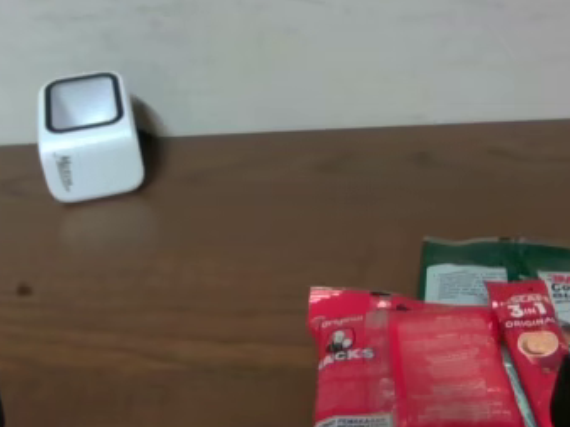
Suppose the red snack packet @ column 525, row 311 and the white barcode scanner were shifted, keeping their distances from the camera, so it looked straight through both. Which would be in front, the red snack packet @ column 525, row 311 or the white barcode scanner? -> the red snack packet
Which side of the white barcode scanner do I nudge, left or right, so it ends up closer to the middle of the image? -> left
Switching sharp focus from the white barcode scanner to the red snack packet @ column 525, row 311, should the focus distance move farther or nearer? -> nearer
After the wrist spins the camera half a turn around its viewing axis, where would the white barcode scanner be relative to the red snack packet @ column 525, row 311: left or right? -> right
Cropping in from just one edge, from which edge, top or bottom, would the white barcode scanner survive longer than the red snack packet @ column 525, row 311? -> bottom
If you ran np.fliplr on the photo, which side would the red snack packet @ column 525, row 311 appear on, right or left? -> left
